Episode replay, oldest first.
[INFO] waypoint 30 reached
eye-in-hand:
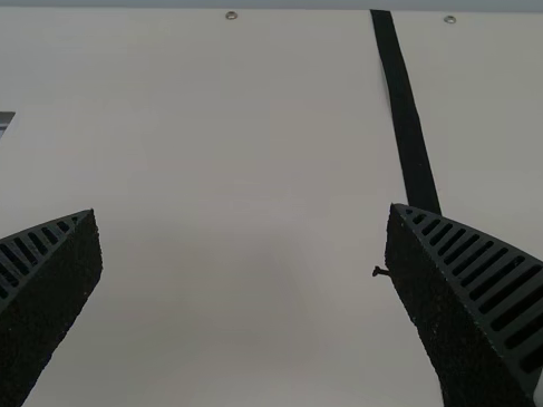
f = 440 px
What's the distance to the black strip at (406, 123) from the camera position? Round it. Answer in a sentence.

The distance between the lens and the black strip at (406, 123) is 40 cm.

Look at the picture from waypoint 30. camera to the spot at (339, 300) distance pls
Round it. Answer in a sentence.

The distance between the lens and the spot at (339, 300) is 29 cm.

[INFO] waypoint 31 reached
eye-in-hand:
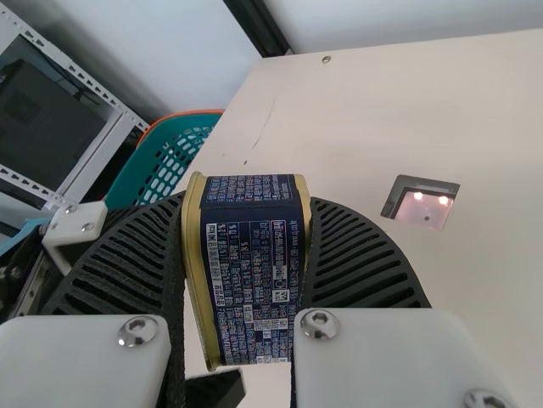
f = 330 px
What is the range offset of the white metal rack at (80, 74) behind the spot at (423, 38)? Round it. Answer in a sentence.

The depth gap between the spot at (423, 38) and the farther white metal rack at (80, 74) is 60 cm.

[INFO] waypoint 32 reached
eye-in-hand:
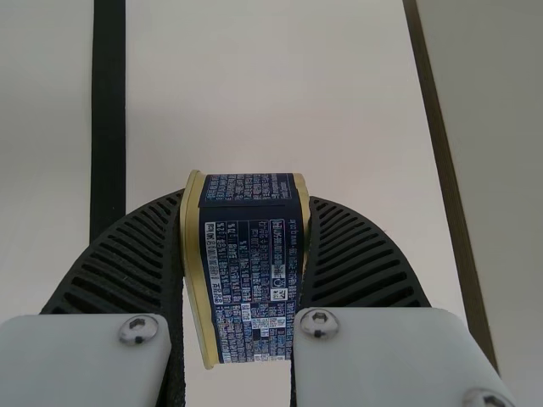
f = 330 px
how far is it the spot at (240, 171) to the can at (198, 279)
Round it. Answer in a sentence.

Going straight from the spot at (240, 171) to the can at (198, 279) covers 17 cm.

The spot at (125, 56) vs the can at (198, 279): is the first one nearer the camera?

no

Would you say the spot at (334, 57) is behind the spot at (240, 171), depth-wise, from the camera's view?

yes

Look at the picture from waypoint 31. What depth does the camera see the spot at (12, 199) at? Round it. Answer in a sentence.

The range from the camera to the spot at (12, 199) is 109 cm.

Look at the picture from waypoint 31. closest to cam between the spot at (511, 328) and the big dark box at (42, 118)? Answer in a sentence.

Between the spot at (511, 328) and the big dark box at (42, 118), the one closer to the camera is the spot at (511, 328).

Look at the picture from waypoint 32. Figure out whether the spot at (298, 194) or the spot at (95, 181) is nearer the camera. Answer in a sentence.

Comparing the spot at (95, 181) and the spot at (298, 194), the smaller distance from the camera belongs to the spot at (298, 194).

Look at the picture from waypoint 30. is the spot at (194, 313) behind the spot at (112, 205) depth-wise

no

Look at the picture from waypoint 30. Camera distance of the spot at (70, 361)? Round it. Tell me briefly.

The spot at (70, 361) is at a depth of 26 cm.

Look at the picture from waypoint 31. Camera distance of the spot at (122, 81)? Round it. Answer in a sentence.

The spot at (122, 81) appears at a camera distance of 132 cm.

